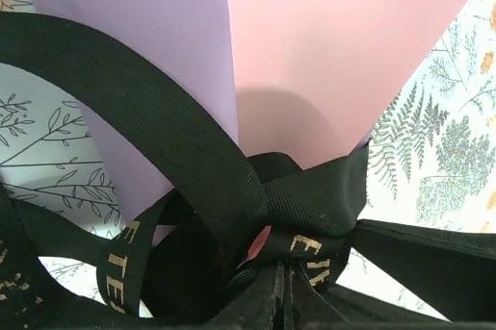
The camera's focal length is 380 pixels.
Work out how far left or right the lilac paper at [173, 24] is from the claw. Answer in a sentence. It's 0.028 meters left.
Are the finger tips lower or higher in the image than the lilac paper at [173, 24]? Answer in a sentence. In the image, the finger tips appear lower than the lilac paper at [173, 24].
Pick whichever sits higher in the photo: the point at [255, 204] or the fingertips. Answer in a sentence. The point at [255, 204] is higher in the photo.
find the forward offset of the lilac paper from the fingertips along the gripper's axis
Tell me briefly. 0.015 meters from the fingertips.
